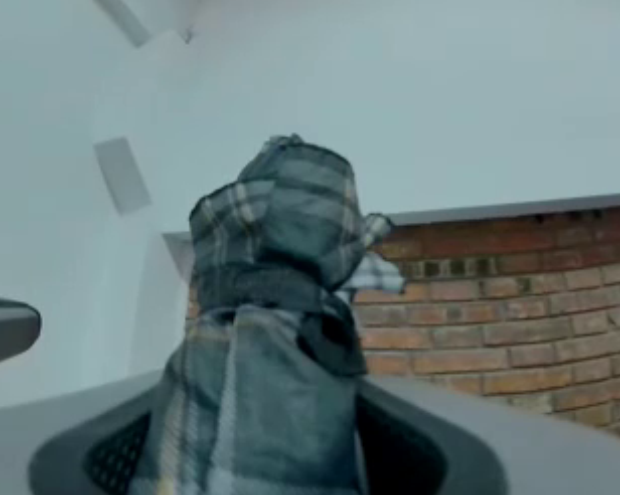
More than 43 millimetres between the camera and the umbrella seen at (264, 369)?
yep
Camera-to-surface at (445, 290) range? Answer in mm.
The camera is 759 millimetres from the surface at (445, 290).
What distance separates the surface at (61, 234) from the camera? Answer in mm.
The depth is 637 millimetres.
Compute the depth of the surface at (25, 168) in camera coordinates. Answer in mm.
It's 527 millimetres away.
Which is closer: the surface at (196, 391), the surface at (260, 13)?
Should be the surface at (196, 391).
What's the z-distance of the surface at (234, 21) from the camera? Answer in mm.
The surface at (234, 21) sits about 1050 millimetres away.
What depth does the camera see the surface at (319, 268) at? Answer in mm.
Roughly 103 millimetres.
